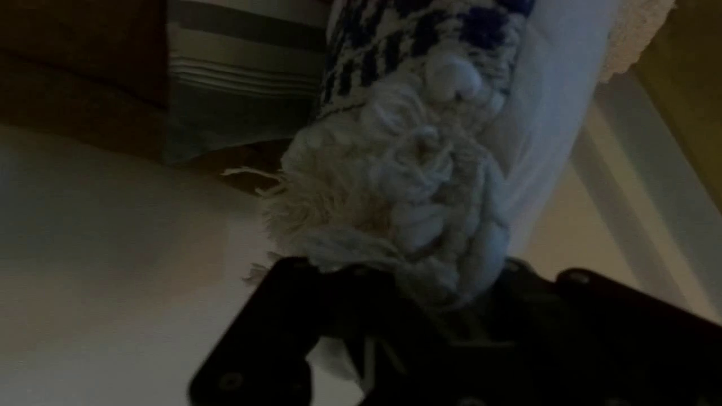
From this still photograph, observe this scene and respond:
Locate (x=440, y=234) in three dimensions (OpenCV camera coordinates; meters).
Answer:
(0.023, 0.009, 0.123)

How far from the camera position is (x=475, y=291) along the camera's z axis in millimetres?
118

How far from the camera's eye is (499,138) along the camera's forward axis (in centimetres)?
12.2

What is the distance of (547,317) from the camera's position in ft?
0.313

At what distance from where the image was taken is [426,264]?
12.2 centimetres

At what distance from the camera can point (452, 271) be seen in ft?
0.391

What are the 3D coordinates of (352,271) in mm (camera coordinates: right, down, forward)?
(-3, 20, 121)

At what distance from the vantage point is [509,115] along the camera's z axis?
121 millimetres

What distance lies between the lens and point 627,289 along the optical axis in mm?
114

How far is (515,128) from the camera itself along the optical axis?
12.1 centimetres

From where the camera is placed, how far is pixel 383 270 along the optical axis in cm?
12.3
